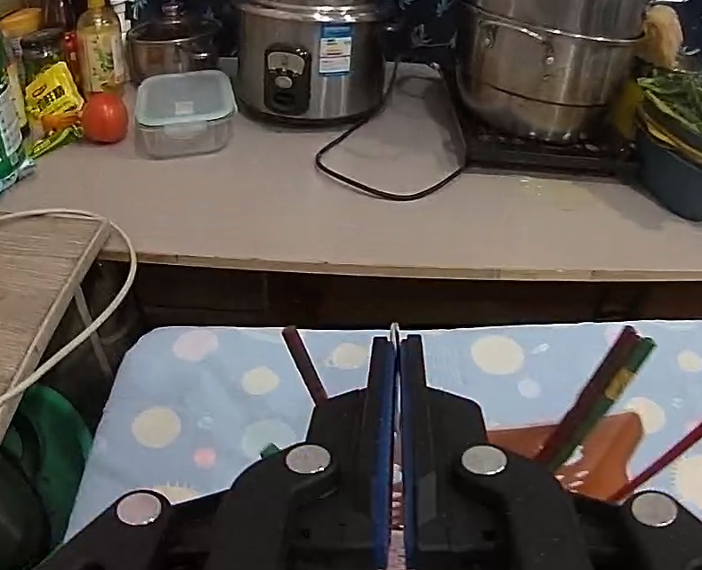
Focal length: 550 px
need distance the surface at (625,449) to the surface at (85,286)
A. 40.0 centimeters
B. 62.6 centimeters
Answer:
B
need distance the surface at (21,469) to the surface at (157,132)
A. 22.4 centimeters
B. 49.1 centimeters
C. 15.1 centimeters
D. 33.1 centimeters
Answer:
B
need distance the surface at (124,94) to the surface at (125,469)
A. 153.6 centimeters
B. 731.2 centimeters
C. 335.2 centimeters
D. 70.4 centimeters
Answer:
D
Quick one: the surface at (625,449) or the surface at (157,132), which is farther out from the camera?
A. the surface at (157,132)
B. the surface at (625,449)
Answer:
A
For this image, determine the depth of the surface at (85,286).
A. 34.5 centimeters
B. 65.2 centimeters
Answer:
B
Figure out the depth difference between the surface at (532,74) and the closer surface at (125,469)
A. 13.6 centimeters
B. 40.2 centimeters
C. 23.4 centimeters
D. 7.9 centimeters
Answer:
C
